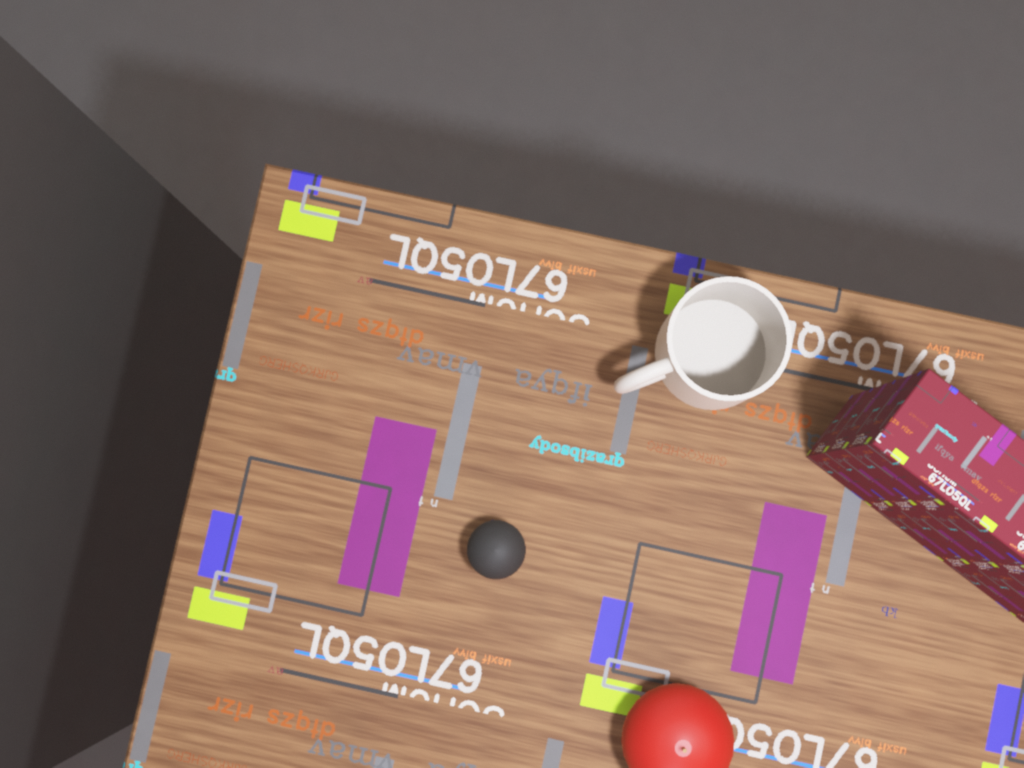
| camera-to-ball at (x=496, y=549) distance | 1032 mm |
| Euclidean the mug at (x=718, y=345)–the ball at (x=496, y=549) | 209 mm |
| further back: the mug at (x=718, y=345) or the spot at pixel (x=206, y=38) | the spot at pixel (x=206, y=38) |
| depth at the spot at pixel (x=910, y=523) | 1022 mm |
